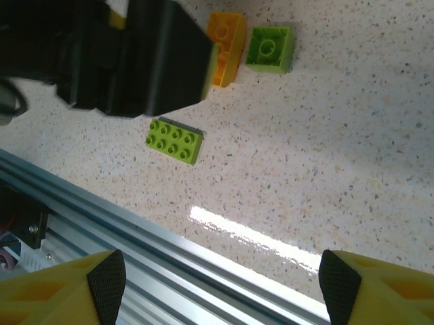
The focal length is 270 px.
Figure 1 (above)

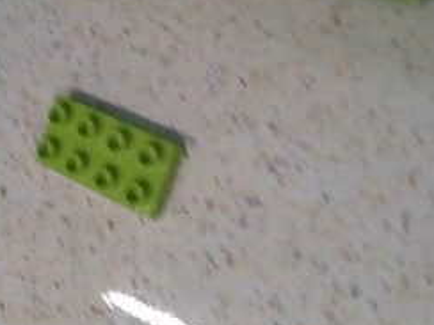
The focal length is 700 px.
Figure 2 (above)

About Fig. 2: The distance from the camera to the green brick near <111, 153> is 11.2 in.
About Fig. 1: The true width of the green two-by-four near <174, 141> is 1.2 in.
